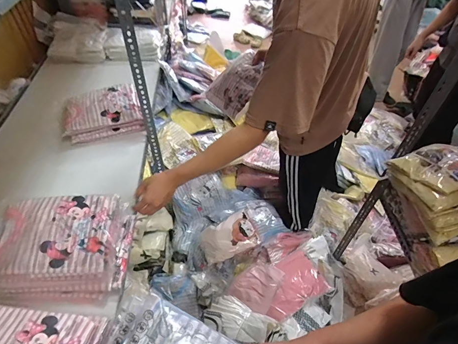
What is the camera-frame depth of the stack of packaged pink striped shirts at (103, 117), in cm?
121.1
